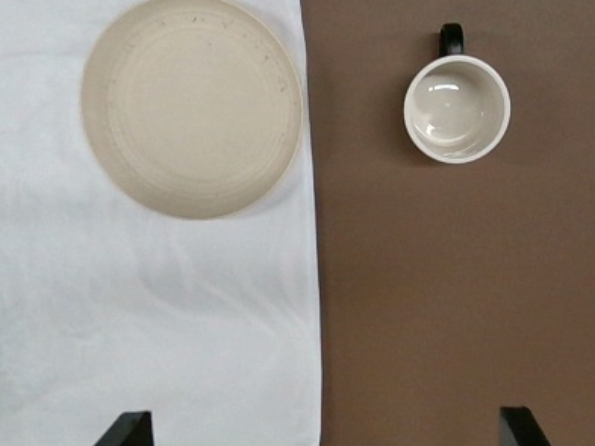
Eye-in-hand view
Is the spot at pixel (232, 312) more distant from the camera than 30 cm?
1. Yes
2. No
1
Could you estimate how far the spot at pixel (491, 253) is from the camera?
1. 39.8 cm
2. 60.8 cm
2
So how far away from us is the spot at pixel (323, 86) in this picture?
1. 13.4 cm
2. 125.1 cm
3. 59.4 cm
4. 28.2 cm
3
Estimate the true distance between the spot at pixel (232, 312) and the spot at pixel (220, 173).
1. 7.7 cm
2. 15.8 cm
2
